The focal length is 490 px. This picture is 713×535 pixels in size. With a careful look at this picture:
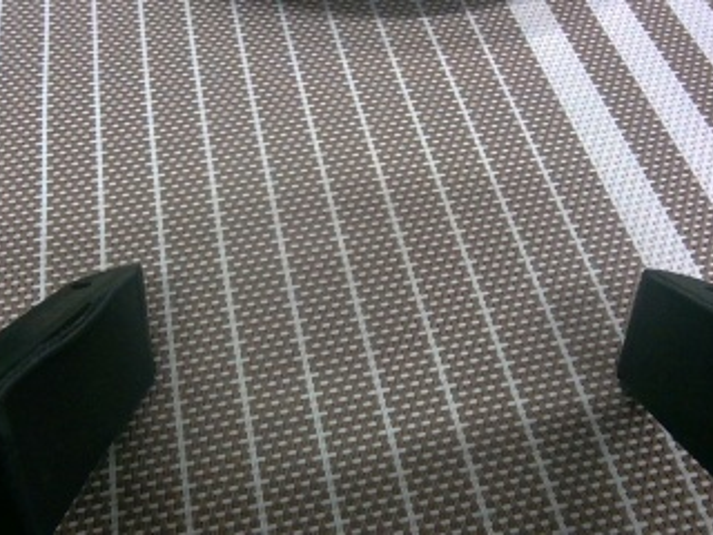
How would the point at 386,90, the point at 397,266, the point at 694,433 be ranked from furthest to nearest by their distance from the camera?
the point at 386,90 > the point at 397,266 > the point at 694,433

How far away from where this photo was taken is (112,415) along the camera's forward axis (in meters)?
0.071

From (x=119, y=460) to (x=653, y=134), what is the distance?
0.460 ft

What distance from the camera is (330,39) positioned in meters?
0.132

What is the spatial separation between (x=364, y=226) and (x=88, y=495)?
74 mm

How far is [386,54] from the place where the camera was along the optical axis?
0.426 feet

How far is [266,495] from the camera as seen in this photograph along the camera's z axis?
8.6 cm

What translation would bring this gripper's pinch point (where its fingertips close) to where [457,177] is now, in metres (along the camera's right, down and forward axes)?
(0.018, -0.029, 0.001)

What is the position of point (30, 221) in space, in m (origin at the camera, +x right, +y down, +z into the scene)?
(-0.074, -0.010, 0.106)

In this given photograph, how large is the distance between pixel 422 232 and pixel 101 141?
8.1 centimetres

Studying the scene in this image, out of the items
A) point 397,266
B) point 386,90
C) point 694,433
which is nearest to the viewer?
point 694,433

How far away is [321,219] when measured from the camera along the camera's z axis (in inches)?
4.28

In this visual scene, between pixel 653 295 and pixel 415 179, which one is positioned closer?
pixel 653 295

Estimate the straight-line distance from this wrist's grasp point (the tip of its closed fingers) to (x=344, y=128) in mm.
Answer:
43

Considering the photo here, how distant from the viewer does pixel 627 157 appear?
119mm

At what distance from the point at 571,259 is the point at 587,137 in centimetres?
3.5

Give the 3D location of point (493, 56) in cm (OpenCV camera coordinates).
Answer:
(3.7, -5.7, 13.1)

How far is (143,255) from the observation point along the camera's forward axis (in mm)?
104

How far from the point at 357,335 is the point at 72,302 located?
0.169 ft

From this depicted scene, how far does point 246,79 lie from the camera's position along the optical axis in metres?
0.125

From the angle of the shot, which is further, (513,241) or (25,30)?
(25,30)

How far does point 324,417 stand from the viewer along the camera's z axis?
0.091m

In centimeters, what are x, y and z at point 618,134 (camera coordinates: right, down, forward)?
(6.5, -3.3, 12.1)

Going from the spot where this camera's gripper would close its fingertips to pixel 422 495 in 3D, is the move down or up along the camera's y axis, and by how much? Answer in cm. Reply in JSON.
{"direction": "down", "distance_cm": 3.3}

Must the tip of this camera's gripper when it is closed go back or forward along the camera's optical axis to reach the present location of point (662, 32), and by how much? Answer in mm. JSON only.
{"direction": "forward", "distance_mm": 23}

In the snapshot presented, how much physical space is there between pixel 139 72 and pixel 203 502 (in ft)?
0.348

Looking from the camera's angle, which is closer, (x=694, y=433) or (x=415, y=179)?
(x=694, y=433)
